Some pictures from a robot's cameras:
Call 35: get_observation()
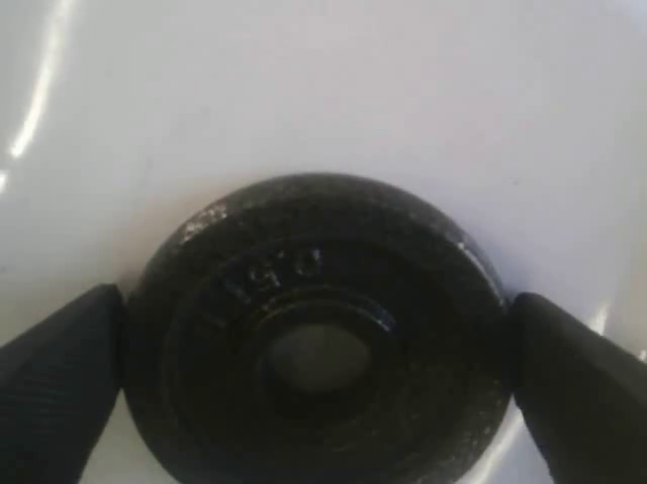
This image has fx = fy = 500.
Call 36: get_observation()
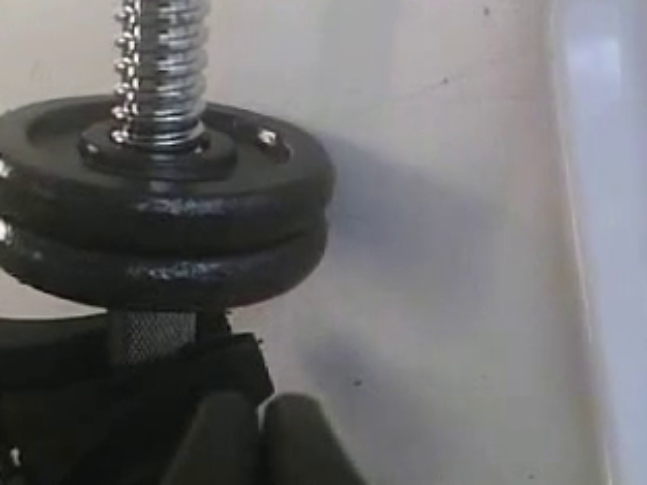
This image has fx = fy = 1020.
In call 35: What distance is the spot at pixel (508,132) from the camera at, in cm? 10.7
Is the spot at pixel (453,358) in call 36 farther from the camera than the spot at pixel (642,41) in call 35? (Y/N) Y
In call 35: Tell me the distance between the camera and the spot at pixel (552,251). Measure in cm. 11.3
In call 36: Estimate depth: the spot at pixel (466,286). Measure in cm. 26.6
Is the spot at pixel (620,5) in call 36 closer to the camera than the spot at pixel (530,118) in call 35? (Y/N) N
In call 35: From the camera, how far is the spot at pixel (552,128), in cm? 10.7
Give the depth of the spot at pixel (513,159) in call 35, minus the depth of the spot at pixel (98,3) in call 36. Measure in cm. -23.5
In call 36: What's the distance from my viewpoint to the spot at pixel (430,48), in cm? 26.5
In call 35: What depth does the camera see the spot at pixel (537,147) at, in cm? 10.8
